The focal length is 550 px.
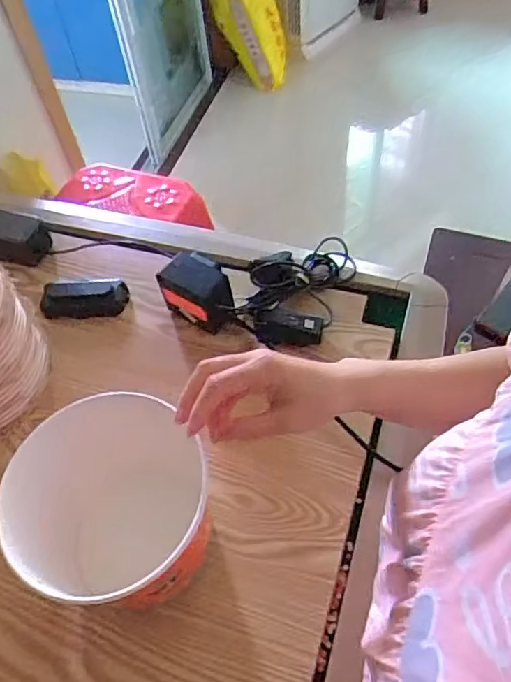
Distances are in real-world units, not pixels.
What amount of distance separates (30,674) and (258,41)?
2236mm

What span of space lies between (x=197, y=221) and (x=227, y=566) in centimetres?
76.6

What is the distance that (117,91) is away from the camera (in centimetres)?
244.8

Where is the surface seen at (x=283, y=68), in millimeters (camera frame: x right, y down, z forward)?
(118, -1136, 2288)

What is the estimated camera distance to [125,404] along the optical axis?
491 mm

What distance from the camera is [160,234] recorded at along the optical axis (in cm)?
78.4

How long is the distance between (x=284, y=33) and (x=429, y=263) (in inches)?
59.99

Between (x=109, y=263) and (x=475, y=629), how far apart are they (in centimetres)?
60.6

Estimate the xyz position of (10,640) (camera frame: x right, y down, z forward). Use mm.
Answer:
(-215, 263, 481)

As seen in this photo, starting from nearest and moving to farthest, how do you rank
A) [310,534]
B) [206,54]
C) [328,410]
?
[328,410] → [310,534] → [206,54]

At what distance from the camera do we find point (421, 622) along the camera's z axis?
32.3 centimetres

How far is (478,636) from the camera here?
0.280 meters

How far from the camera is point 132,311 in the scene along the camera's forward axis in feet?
2.297

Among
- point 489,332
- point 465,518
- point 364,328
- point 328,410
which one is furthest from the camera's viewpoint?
point 489,332

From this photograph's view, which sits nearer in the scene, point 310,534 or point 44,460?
point 44,460

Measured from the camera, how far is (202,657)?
46.6cm

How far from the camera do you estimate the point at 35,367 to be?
0.620 m

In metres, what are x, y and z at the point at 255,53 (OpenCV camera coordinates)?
(-0.001, -1.130, 2.153)

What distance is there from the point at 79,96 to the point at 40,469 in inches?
91.24

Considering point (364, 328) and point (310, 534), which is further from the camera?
point (364, 328)

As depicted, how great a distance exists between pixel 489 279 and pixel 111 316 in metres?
0.799

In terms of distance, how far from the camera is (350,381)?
16.82 inches

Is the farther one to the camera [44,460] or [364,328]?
[364,328]
